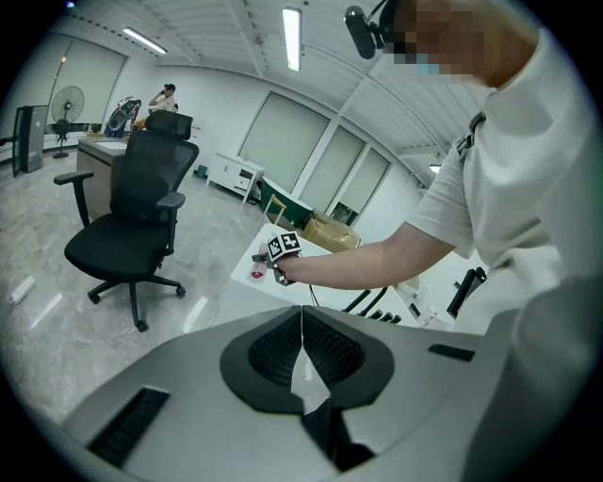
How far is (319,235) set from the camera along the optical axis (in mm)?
2151

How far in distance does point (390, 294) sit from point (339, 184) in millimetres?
2781

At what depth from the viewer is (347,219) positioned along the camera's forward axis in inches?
140.91

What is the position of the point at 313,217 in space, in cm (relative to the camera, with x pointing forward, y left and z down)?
(292.1, -25.5, -45.4)

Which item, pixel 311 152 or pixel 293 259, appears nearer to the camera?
pixel 293 259

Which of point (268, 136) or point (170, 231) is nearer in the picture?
point (170, 231)

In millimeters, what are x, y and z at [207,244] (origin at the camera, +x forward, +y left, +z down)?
(1379, 1005, 49)

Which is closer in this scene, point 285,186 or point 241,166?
point 241,166

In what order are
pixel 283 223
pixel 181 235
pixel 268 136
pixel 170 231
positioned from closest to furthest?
pixel 170 231, pixel 181 235, pixel 283 223, pixel 268 136

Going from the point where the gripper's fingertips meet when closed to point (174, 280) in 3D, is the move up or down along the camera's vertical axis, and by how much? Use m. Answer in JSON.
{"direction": "down", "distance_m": 0.257}

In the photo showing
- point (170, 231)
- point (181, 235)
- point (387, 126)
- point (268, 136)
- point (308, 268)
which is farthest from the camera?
point (268, 136)

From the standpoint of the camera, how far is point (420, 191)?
10.122 feet

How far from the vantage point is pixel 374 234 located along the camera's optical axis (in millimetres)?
3633

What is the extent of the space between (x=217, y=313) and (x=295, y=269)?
34.47 inches

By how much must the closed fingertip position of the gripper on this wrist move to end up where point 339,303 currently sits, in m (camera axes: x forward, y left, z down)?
(0.629, -0.207, 0.303)

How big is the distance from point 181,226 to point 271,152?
98.18 inches

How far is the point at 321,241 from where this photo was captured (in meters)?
2.174

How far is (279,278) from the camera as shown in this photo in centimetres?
44.4

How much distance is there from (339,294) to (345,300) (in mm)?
52

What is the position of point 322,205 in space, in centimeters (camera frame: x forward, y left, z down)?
(345.3, -53.8, -84.8)

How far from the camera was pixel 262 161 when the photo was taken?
2.964m

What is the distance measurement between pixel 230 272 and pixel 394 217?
398.6 centimetres

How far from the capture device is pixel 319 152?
9.474 feet

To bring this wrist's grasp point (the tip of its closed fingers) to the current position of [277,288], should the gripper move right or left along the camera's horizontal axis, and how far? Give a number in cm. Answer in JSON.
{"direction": "left", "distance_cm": 11.5}

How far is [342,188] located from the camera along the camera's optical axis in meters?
3.225

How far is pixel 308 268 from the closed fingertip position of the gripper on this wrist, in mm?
261

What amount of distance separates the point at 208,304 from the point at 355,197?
353.4 cm
